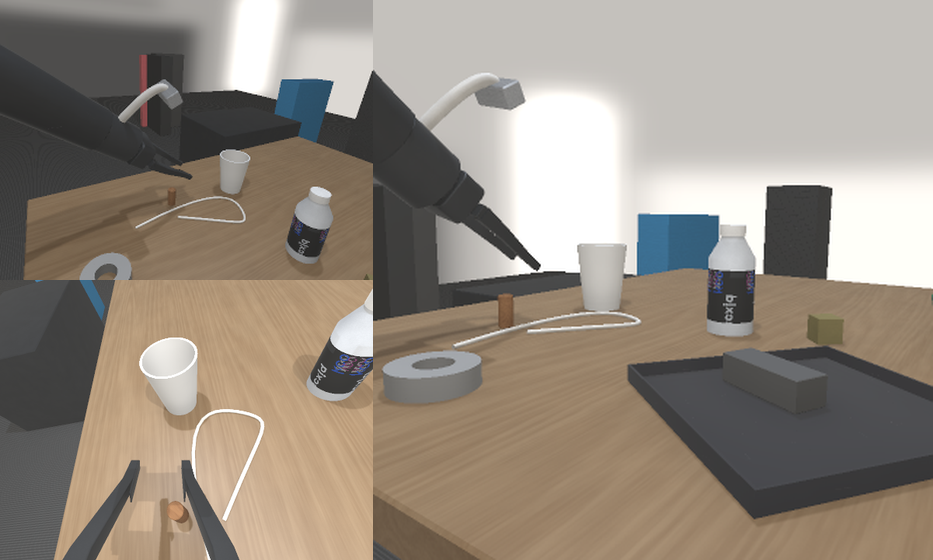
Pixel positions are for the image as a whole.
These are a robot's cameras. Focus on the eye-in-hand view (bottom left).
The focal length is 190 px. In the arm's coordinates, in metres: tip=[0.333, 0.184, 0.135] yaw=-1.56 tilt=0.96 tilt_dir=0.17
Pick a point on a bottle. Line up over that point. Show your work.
Bottle: pixel (361, 341)
Spot straight below the gripper: (176, 484)
Error right in the image ~ 0.206 m
Error up in the image ~ 0.106 m
Image right, in the arm's axes = (cos(yaw), sin(yaw)) = (cos(-1.56), sin(-1.56)) = (0.011, -1.000)
Image up, in the arm's axes = (-sin(yaw), cos(yaw)) = (1.000, 0.011)
Move = error right * image right + error up * image up = 0.206 * (0.011, -1.000) + 0.106 * (1.000, 0.011) = (0.108, -0.205) m
New position = tip + move = (0.333, 0.184) + (0.108, -0.205) = (0.441, -0.021) m
Distance to move = sqrt(0.108**2 + (-0.205)**2) = 0.232 m
Lined up before moving (within 0.02 m)? 0.232 >= 0.02, so no
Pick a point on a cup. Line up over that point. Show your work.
Cup: pixel (171, 363)
Spot straight below the gripper: (176, 484)
Error right in the image ~ 0.005 m (as if seen from straight overhead; perspective puts the point's pixel left of the landing spot)
Error up in the image ~ 0.159 m
Image right, in the arm's axes = (cos(yaw), sin(yaw)) = (cos(-1.56), sin(-1.56)) = (0.011, -1.000)
Image up, in the arm's axes = (-sin(yaw), cos(yaw)) = (1.000, 0.011)
Move = error right * image right + error up * image up = 0.005 * (0.011, -1.000) + 0.159 * (1.000, 0.011) = (0.159, -0.003) m
New position = tip + move = (0.333, 0.184) + (0.159, -0.003) = (0.492, 0.181) m
Distance to move = sqrt(0.159**2 + (-0.003)**2) = 0.159 m
Lined up before moving (within 0.02 m)? 0.159 >= 0.02, so no
